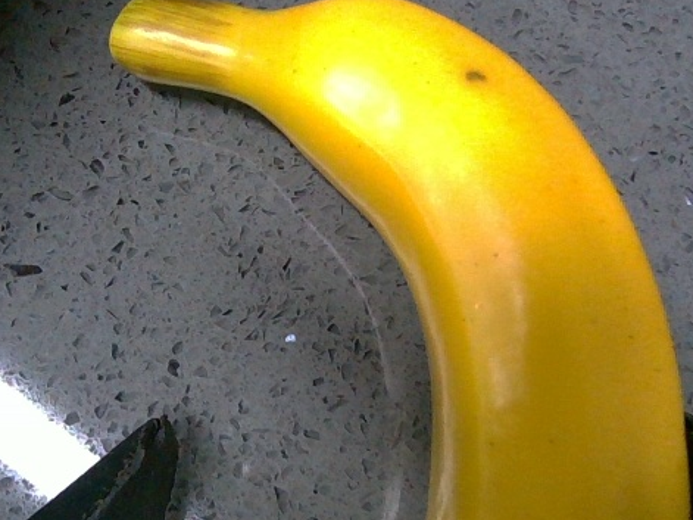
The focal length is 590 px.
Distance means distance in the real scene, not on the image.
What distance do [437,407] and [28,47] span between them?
113mm

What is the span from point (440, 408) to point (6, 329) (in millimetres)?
82

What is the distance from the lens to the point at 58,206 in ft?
0.390

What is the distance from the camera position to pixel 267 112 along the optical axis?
0.364 ft

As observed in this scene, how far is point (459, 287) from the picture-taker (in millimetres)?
87

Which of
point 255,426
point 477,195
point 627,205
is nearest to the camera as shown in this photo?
point 477,195

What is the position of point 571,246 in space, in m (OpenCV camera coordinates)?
(0.033, -0.002, 0.086)

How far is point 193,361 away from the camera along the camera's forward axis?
11.3 cm

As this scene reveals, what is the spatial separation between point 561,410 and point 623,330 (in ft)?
0.049

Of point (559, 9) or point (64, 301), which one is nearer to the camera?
point (64, 301)

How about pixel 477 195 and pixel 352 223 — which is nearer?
pixel 477 195

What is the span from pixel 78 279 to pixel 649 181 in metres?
0.127

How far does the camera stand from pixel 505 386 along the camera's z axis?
0.081 meters

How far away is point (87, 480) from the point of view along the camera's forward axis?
7.9 centimetres

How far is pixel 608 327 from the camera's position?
0.271ft

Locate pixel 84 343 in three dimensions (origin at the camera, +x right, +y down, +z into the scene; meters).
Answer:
(-0.050, 0.016, 0.111)

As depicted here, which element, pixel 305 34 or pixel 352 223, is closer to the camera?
pixel 305 34

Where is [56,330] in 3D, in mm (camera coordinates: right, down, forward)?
(-56, 14, 112)

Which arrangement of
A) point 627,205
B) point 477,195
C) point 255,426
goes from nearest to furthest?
point 477,195, point 255,426, point 627,205

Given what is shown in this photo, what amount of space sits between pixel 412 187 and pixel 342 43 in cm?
2.9

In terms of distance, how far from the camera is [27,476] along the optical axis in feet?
0.335

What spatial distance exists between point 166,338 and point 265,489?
0.035m

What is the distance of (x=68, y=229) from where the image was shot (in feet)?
0.387
